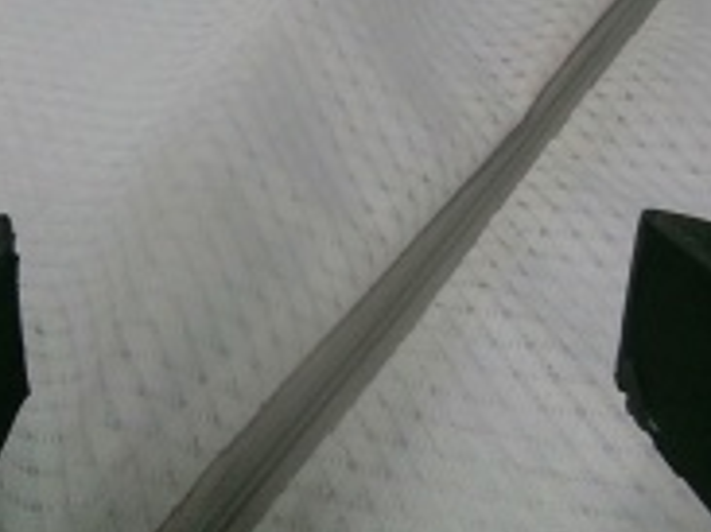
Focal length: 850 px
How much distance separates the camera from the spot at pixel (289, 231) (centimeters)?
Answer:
Roughly 18.3 cm from the viewpoint.
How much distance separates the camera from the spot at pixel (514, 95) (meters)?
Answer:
About 0.223 m from the camera.
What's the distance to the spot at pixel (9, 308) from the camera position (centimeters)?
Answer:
The camera is 8.8 cm from the spot at pixel (9, 308).
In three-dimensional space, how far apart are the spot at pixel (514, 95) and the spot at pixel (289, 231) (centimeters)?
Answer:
Estimated: 7.7 cm.
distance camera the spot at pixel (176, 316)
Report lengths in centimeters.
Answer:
Maybe 17.0 cm.
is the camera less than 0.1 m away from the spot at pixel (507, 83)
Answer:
No.
